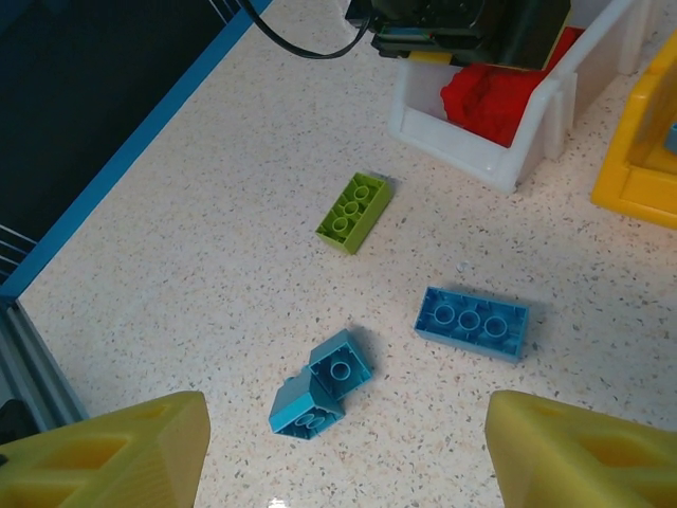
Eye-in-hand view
- hand lateral shift for the blue brick @ [463, 322] (centimetres): right: 8
- the orange-yellow container @ [636, 185] left or right of hand: right
- forward TCP travel left to the orange-yellow container @ [636, 185] (centimetres): 16
- the lime green brick @ [363, 201] horizontal side vs hand: right
